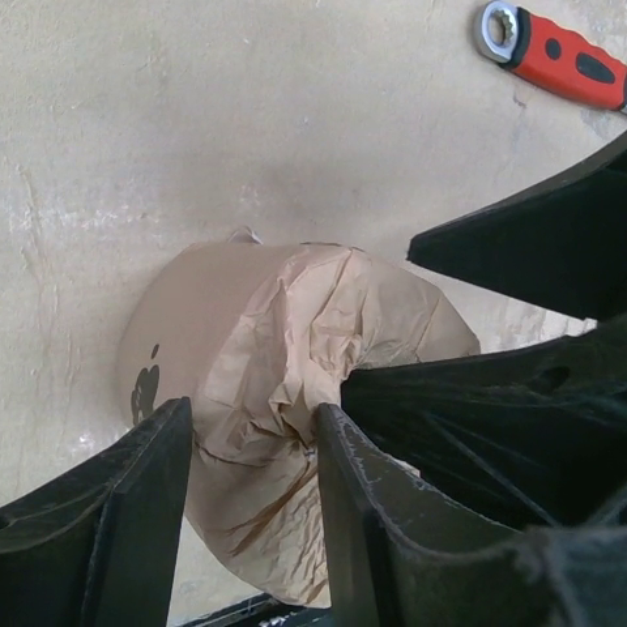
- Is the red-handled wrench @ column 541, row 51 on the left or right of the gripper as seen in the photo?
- Right
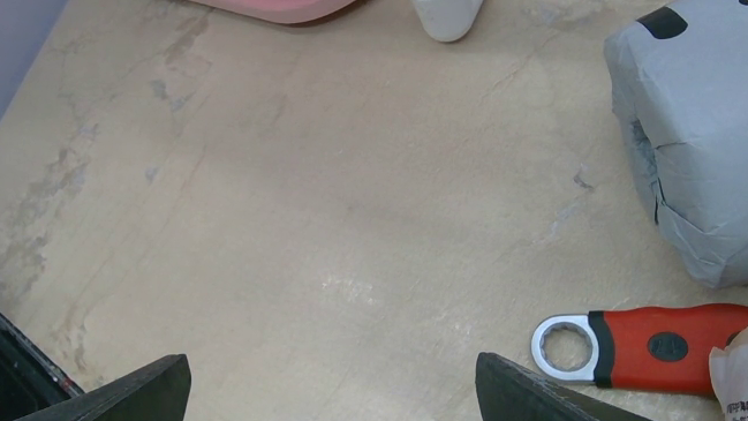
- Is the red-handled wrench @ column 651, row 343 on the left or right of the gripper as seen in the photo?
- Right
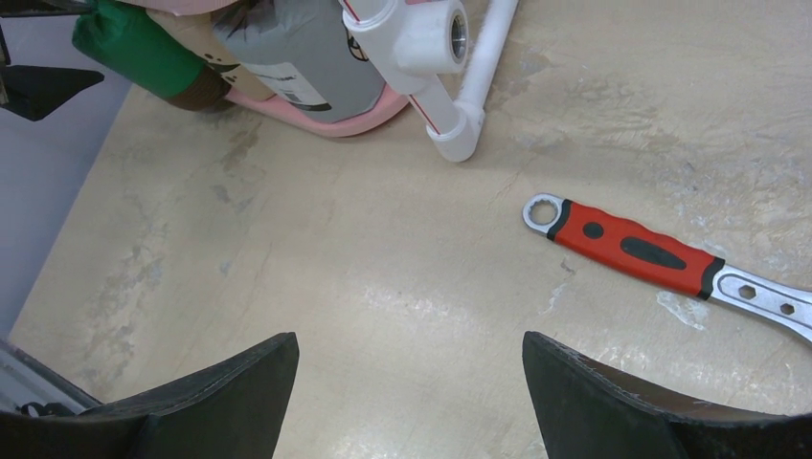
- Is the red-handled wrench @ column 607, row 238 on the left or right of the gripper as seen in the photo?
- Right
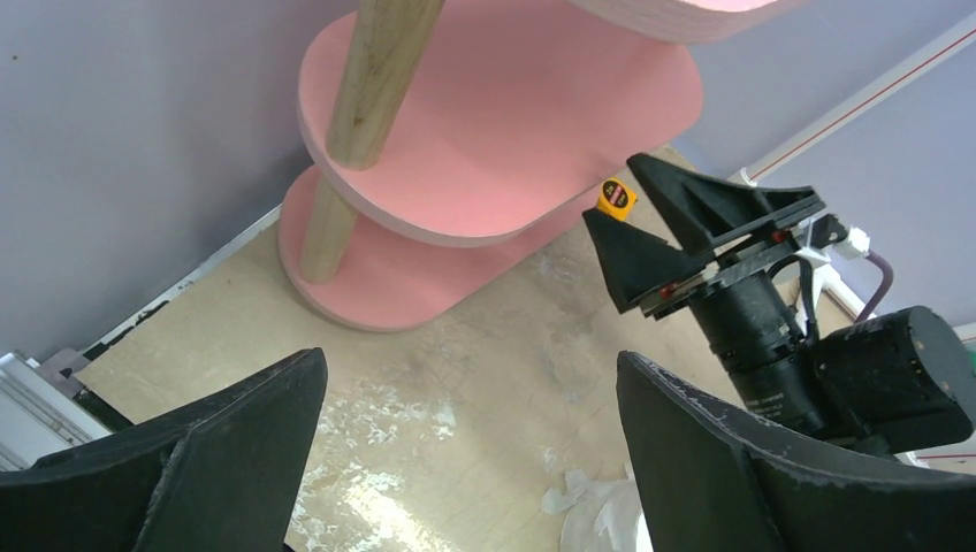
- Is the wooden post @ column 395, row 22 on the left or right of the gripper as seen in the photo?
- Left
